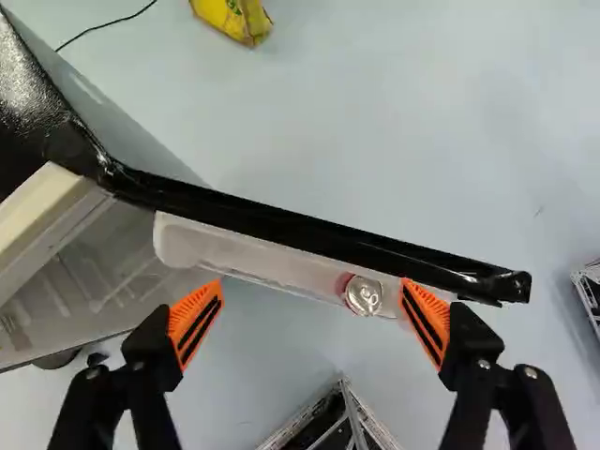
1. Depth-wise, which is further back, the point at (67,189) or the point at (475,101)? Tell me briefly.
The point at (475,101) is the more distant one.
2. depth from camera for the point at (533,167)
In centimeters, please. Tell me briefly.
About 110.2 cm.
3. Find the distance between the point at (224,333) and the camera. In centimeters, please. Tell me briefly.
Approximately 98.4 cm.
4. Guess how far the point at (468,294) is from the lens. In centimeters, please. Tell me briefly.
I'd estimate 23.4 cm.
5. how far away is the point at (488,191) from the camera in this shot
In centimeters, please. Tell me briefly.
Its depth is about 108.2 cm.
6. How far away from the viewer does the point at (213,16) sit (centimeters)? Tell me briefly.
I'd say 118.1 cm.
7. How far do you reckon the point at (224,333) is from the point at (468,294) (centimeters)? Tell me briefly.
~99.4 cm
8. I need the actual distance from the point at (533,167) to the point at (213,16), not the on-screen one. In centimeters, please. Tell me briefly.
Approximately 185.4 cm.
